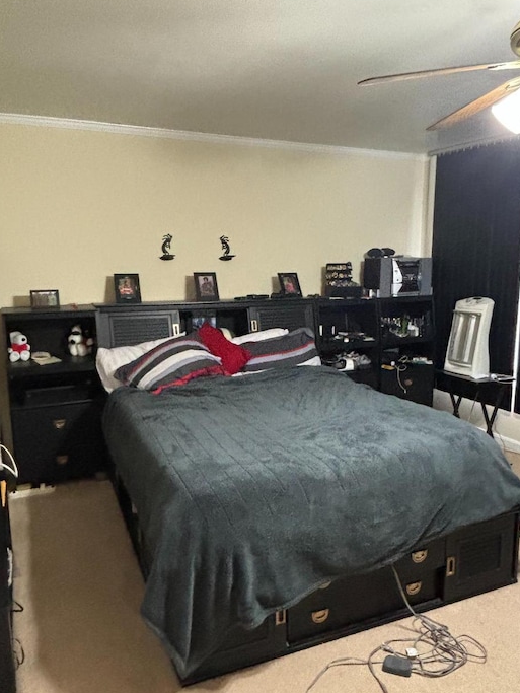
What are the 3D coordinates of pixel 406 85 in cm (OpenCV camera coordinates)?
(78, -138, 287)

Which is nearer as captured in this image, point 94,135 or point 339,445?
point 339,445

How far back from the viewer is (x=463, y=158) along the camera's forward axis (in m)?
4.40

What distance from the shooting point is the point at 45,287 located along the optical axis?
3.79 meters

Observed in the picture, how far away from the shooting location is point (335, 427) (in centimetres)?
253

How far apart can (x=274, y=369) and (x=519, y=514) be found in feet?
5.82

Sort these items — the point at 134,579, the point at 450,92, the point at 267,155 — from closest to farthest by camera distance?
1. the point at 134,579
2. the point at 450,92
3. the point at 267,155

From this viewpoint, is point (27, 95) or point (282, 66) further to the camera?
point (27, 95)

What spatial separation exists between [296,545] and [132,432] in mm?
1083

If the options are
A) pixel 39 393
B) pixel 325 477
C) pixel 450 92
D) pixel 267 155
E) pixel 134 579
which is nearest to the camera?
pixel 325 477

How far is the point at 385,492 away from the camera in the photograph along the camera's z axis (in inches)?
81.1

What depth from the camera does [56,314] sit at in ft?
11.2

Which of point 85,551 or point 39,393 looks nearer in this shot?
point 85,551

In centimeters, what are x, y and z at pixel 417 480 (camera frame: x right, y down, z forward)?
(62, 53, 211)

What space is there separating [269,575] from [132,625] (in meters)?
0.76

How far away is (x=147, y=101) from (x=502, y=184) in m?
2.62

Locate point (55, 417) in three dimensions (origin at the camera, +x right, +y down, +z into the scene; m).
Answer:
(-1.29, 0.45, 3.49)

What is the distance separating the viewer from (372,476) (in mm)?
2068

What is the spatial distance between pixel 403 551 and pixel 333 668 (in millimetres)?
488

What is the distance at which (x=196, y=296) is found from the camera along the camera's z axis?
4146 mm

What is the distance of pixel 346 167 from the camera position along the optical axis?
4565 mm

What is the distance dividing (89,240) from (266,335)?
1.40m

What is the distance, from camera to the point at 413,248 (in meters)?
4.96
